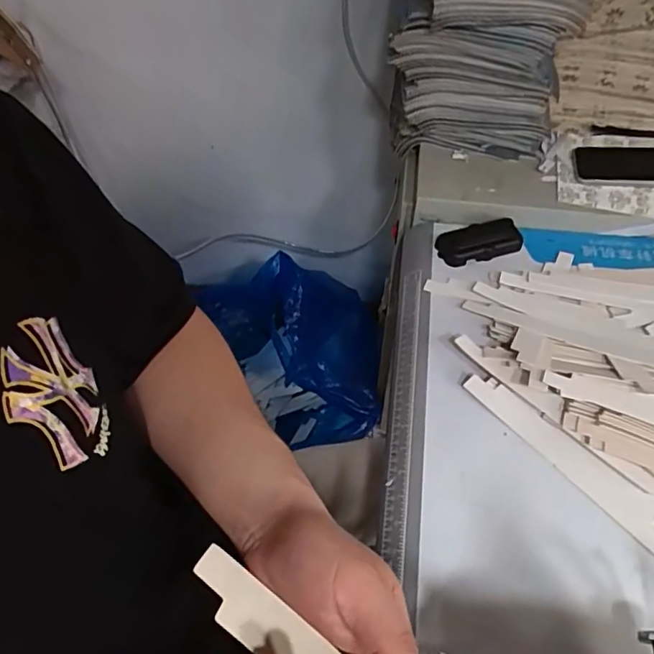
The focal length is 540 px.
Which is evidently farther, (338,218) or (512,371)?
(338,218)

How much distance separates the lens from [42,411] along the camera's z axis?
24.3 centimetres

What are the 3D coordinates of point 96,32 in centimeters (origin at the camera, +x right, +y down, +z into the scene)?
(-43.8, -55.9, 102.1)

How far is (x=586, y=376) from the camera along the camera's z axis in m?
0.534

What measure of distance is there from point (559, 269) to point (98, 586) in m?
0.588

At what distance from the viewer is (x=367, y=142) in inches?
42.20

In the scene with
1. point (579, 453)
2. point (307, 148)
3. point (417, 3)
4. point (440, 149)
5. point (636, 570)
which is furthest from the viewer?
point (307, 148)

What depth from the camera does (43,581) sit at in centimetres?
34.8

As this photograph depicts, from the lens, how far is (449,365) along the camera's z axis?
0.605m

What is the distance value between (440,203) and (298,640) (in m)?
0.559

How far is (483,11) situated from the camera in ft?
2.017

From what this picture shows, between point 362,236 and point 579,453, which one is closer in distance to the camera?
point 579,453

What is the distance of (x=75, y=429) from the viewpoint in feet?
0.865

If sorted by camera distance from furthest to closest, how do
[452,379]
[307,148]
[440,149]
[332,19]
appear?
[307,148] > [332,19] > [440,149] > [452,379]

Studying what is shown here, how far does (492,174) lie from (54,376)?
0.626 m

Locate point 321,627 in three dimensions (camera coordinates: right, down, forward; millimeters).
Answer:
(-3, 153, 273)

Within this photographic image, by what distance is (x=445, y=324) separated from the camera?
2.094ft

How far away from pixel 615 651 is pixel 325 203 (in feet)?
3.122

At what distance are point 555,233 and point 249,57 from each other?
2.209 ft

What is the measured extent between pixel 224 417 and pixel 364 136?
2.745 feet

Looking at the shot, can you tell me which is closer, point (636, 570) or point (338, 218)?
point (636, 570)

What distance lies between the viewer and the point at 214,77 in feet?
3.490

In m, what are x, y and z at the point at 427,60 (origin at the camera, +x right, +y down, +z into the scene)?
(0.127, -0.336, 0.678)
